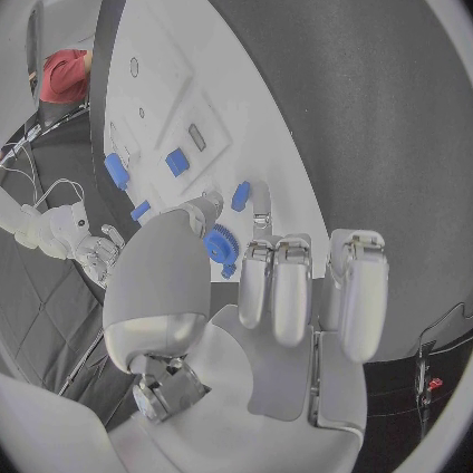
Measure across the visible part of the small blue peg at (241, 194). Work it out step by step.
True span ≈ 2.7 cm
Edge pixels: (235, 209), (247, 182)
Apparent span = √((247 - 235)² + (209 - 182)²) = 30 px
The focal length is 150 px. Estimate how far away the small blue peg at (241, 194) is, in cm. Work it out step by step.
Distance = focal length · true span / apparent span = 150 · 2.7 / 30 = 13.5 cm
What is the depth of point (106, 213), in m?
0.828
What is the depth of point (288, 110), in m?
0.108
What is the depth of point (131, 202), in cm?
37.6
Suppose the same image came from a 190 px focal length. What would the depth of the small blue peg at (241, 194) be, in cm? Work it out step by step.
Distance = focal length · true span / apparent span = 190 · 2.7 / 30 = 17.1 cm
